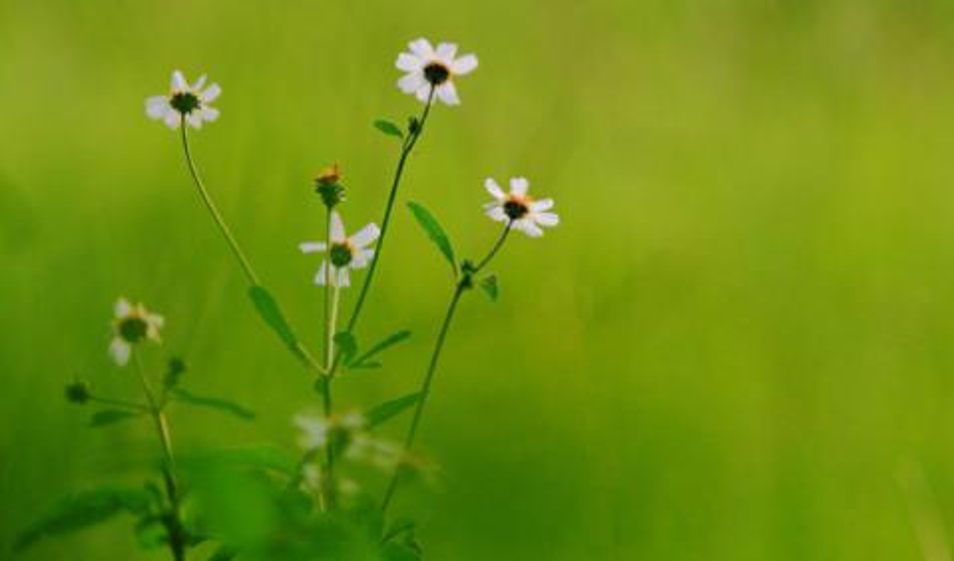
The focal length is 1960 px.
Q: From the camera, how far is the green leaf at pixel x=84, y=512? Roughly is fine.
A: 55 cm.
Q: longest dimension the green leaf at pixel x=84, y=512
Roughly is fine.
A: 4 cm.
Q: How long is the flower stalk at pixel x=437, y=351 from one end to the other? Roughly is fine.
A: 10 cm.
Q: Find the depth of the flower stalk at pixel x=437, y=351. Roughly is fine.
A: 60 cm.
Q: Before the grasp: does the white flower at pixel x=433, y=70 fit within a 6 cm grip aperture? (yes/no)
A: Yes.
